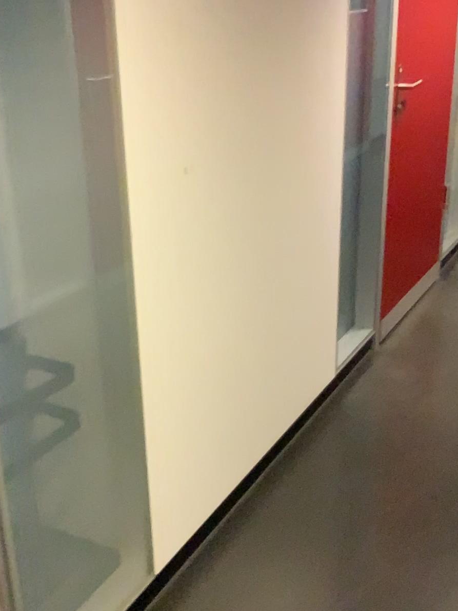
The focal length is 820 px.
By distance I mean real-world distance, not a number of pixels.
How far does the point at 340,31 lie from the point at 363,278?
0.98 meters

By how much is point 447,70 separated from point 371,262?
1235 millimetres

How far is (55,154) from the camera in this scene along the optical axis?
1.49 meters

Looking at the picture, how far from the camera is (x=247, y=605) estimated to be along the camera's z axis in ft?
6.72

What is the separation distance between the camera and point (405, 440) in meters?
2.78

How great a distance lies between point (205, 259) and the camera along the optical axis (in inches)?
79.8

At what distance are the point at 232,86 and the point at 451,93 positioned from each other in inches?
92.8

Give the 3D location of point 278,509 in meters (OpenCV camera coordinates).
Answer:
(0.15, 0.60, 2.44)

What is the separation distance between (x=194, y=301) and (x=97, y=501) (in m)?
0.53

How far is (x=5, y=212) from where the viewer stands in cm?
141

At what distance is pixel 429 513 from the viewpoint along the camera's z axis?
2396 mm

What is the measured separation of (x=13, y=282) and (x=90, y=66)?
491 millimetres

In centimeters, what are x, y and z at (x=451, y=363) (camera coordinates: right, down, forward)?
(90, 23, 335)

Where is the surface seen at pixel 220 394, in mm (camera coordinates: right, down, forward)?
(-22, 239, 2224)

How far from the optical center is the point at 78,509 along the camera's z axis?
1726mm

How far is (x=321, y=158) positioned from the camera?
2597 mm

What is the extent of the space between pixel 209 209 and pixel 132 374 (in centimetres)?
45

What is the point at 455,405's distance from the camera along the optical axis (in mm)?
3011
